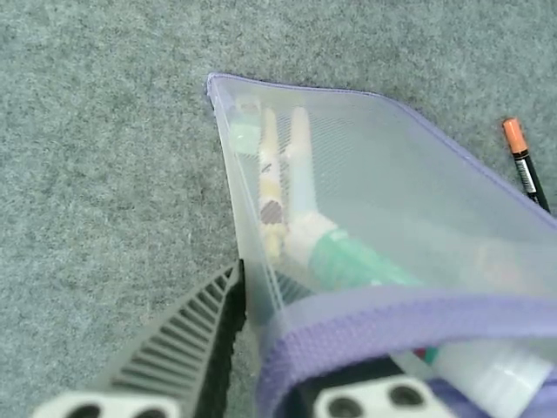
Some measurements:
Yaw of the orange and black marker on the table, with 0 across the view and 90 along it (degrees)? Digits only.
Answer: 65
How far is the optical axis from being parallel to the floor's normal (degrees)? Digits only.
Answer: 14
